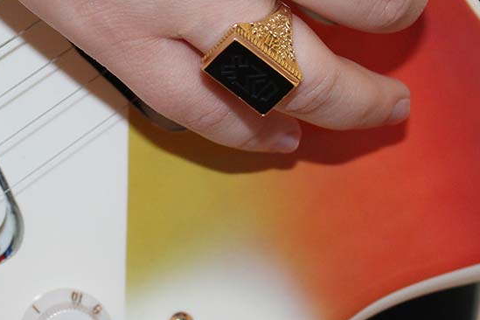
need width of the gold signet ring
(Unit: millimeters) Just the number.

21

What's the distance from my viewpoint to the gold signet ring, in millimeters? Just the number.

288

